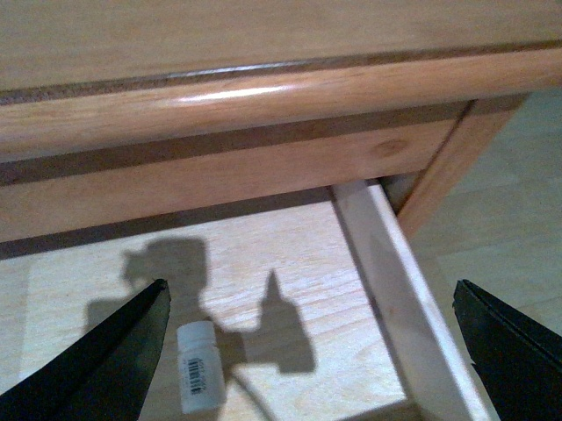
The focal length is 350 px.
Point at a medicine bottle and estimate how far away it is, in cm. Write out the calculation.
Pixel: (200, 366)
Edge pixels: (179, 368), (221, 364)
Apparent size = √((221 − 179)² + (368 − 364)²) = 42 px
True size ≈ 2.8 cm
Depth = focal length × true size ÷ apparent size = 350 × 2.8 ÷ 42 = 23.3 cm
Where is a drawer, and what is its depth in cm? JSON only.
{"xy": [385, 281], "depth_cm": 27.4}
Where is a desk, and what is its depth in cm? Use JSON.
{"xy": [262, 96], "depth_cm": 13.0}
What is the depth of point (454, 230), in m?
0.70
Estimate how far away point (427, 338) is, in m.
0.23
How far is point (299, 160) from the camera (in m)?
0.19
